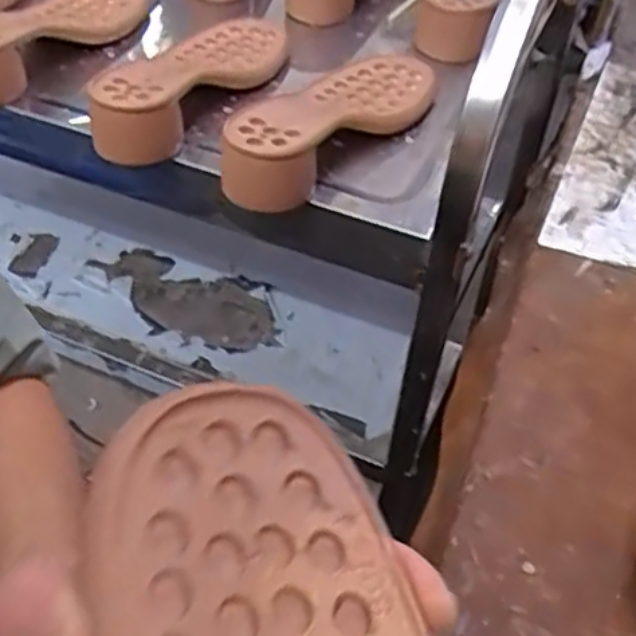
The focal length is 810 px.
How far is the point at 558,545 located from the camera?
0.440m

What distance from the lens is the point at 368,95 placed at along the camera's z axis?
2.238ft

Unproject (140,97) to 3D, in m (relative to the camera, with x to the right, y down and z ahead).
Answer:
(-0.131, -0.162, 0.589)

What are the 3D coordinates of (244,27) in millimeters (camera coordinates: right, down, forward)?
(-68, -269, 743)

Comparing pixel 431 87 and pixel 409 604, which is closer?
pixel 409 604

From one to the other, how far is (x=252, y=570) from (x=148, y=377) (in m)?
0.640

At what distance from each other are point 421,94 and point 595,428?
32.5 cm

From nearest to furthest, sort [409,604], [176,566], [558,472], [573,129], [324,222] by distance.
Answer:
[176,566], [409,604], [558,472], [324,222], [573,129]

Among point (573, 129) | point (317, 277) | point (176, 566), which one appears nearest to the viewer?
point (176, 566)

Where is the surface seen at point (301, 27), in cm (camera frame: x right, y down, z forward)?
(-1.7, -28.8, 79.7)

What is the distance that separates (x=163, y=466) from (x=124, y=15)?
68.4 cm

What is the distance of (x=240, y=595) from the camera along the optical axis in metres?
0.206

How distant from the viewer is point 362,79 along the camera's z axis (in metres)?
0.695

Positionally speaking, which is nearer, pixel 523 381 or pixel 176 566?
pixel 176 566

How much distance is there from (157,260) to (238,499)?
76.2 centimetres

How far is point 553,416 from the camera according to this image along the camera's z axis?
49.9cm

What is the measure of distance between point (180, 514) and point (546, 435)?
0.328m

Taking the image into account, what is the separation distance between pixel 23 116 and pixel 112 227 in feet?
1.132

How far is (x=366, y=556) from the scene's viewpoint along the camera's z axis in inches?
8.88

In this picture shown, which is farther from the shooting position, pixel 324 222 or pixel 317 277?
pixel 317 277

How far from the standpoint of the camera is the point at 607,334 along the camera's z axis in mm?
555

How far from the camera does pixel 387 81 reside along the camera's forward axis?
2.262 ft

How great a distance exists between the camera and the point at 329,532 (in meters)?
0.226
